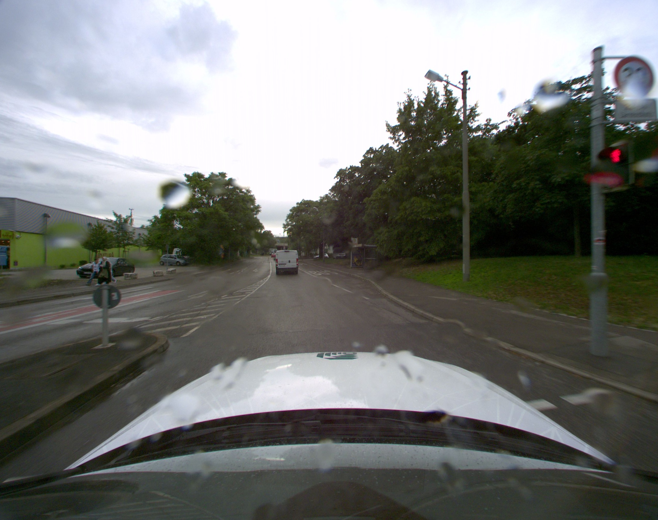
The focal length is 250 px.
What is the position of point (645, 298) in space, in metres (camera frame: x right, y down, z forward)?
(6.97, 0.88, 5.49)

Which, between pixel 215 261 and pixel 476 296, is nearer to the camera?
pixel 476 296

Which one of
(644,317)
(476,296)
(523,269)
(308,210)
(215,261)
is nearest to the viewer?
(644,317)

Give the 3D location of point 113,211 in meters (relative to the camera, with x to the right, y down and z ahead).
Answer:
(-32.80, -6.91, 36.66)

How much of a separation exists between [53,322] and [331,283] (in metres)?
11.0

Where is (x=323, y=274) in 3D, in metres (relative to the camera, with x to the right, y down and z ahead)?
(-0.84, 1.38, 21.10)

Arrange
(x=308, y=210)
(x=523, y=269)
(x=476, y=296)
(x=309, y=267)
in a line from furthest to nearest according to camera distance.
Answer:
(x=308, y=210) → (x=309, y=267) → (x=523, y=269) → (x=476, y=296)

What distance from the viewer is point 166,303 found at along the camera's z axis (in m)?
9.62

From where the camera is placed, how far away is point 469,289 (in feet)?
32.2

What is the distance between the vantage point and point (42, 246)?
95.6 ft

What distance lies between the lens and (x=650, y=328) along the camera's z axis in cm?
458

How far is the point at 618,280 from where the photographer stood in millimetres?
6773

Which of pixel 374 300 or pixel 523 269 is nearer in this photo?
pixel 374 300

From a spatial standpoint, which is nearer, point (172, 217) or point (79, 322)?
point (79, 322)

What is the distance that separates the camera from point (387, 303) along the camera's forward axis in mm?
8387

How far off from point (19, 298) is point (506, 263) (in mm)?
21470

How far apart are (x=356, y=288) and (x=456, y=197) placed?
854 cm

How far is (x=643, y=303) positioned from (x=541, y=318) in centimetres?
216

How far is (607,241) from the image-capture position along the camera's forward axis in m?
12.2

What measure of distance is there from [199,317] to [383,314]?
200 inches

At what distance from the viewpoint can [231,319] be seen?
665 cm

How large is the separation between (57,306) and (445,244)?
1990 cm

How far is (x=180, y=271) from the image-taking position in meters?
25.5
